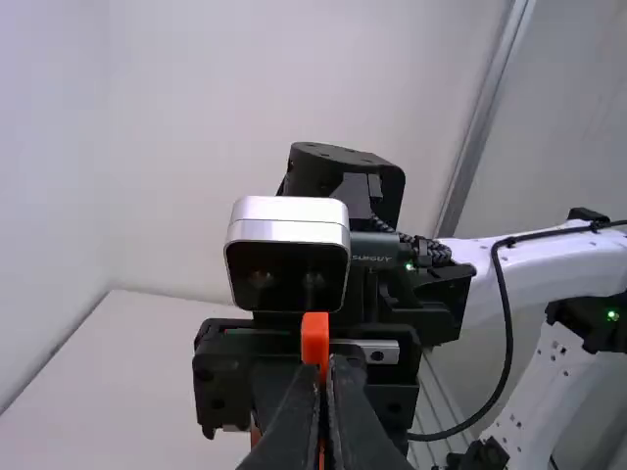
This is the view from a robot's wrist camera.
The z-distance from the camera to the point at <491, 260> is 313 mm.
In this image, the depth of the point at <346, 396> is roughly 71 mm.
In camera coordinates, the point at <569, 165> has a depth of 713 mm.
